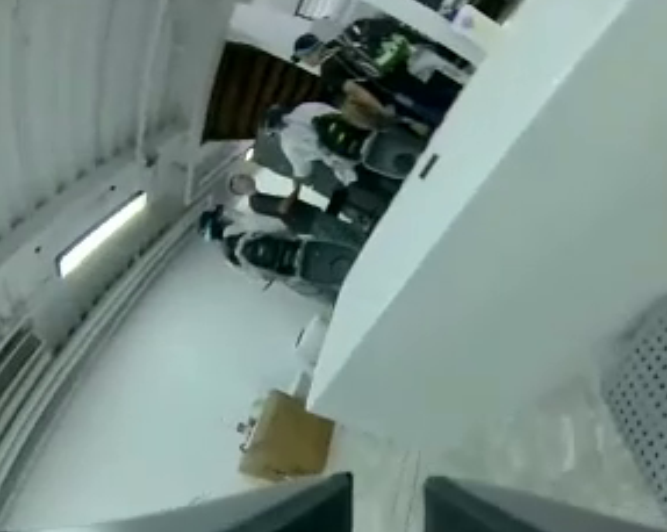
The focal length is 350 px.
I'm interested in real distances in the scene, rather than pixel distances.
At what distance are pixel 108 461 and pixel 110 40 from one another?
10.643 ft

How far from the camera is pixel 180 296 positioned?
381.8 cm

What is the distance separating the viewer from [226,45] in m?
3.510

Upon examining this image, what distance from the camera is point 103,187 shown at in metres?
2.814

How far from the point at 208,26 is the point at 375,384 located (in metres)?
3.632

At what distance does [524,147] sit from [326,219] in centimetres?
278.7

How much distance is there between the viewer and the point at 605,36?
34.8 cm

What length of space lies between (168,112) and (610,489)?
13.771 ft

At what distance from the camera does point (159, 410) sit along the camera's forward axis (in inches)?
117.92

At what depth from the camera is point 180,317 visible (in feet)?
12.010

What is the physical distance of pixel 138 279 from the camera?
3622 mm

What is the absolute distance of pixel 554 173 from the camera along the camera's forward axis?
1.574ft

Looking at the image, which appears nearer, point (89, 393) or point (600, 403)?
point (600, 403)

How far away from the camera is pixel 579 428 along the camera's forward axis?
0.674 metres

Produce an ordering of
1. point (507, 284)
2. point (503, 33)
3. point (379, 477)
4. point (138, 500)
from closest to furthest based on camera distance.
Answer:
point (507, 284) < point (503, 33) < point (379, 477) < point (138, 500)

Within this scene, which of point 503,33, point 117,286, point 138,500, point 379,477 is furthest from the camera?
point 117,286

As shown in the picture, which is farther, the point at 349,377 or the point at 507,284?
the point at 349,377

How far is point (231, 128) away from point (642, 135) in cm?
435.3

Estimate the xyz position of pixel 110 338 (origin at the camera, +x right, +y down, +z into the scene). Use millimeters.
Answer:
(-2235, 661, 3248)

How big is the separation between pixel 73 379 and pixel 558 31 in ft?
12.584

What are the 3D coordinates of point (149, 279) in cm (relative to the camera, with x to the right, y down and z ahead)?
(-205.4, 12.4, 381.3)

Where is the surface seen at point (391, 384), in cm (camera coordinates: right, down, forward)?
(15.6, 32.7, 92.2)
